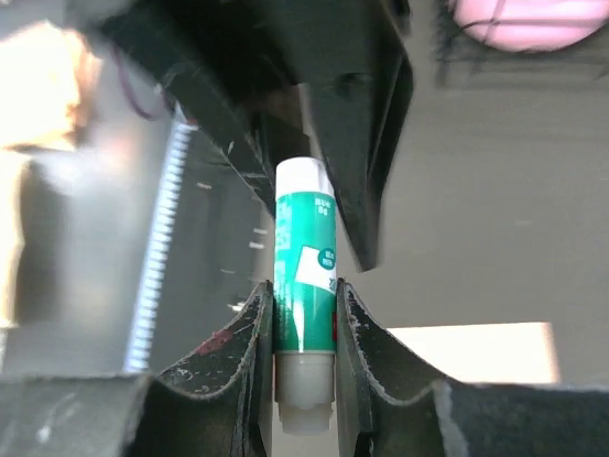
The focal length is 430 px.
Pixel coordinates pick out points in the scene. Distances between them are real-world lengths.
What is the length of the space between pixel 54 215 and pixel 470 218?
0.500 meters

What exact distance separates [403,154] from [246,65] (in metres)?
0.377

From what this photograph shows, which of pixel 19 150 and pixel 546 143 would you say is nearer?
pixel 546 143

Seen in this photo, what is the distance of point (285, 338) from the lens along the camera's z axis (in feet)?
0.419

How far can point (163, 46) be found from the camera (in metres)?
0.112

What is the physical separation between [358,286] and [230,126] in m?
0.348

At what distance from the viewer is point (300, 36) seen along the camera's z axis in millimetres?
104

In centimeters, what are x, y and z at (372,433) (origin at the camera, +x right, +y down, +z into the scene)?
(1.1, 3.3, 6.8)

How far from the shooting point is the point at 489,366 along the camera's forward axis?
415 mm

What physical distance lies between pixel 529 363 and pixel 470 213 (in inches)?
6.43

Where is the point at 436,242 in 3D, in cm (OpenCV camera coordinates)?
(14.2, 1.5, 46.0)

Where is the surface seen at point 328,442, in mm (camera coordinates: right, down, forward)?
(24, 212, 423)

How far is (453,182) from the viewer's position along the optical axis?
1.562 ft

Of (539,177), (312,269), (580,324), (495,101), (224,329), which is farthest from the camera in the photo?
(495,101)

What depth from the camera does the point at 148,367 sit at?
472 millimetres

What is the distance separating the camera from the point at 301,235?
13.3 centimetres

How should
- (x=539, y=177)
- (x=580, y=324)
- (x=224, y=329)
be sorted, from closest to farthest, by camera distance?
1. (x=224, y=329)
2. (x=580, y=324)
3. (x=539, y=177)

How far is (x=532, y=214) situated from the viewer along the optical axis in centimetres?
45.1

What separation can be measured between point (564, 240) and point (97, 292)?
52.1 centimetres

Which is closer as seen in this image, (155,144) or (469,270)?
(469,270)

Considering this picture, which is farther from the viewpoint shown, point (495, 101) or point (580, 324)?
point (495, 101)

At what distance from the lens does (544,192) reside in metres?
0.455

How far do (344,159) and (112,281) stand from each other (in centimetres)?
44.9
